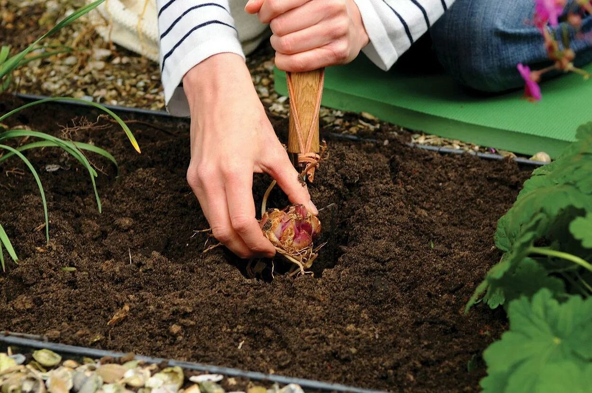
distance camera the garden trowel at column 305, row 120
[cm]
~92.4 centimeters

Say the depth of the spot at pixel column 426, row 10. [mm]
~1017 millimeters

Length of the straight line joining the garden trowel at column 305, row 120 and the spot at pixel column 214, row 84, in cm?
~10.1 centimeters

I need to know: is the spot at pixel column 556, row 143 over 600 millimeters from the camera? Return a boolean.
True

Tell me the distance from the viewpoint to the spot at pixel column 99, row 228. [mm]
~933 millimeters

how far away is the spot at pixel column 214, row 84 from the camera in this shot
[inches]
~34.5 inches

